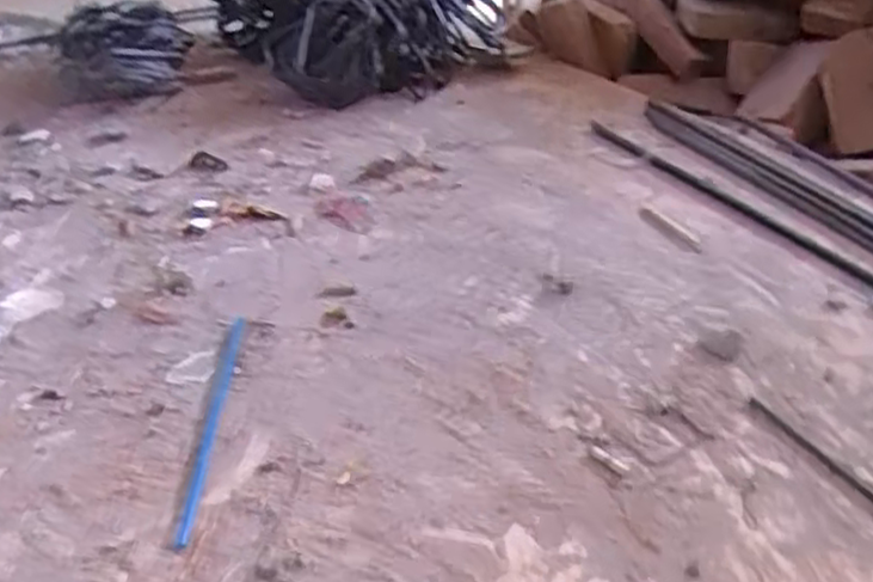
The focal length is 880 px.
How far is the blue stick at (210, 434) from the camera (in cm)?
73.9
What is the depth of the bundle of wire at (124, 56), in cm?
125.2
